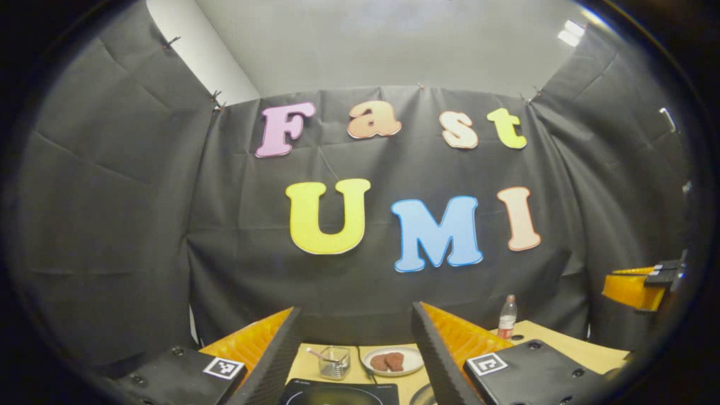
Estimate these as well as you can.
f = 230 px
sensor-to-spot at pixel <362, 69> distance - 2258 millimetres
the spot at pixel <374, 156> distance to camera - 1047 millimetres
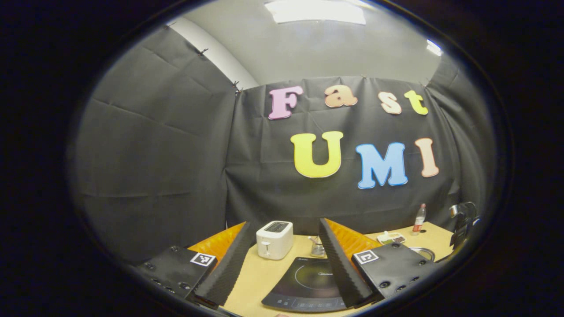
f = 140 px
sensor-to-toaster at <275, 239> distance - 531 millimetres
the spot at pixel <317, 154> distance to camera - 958 millimetres
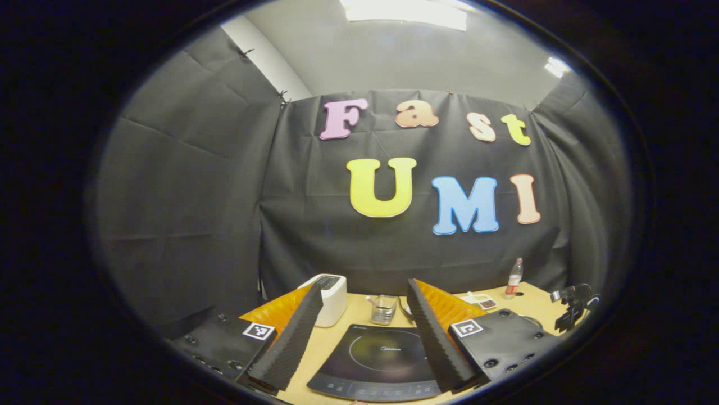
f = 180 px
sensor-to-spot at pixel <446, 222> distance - 853 millimetres
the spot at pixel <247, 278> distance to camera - 733 millimetres
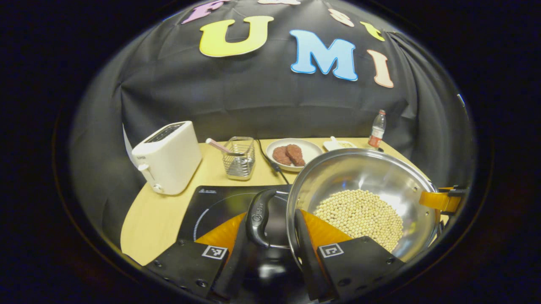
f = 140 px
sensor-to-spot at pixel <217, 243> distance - 77 millimetres
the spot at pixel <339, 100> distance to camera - 591 millimetres
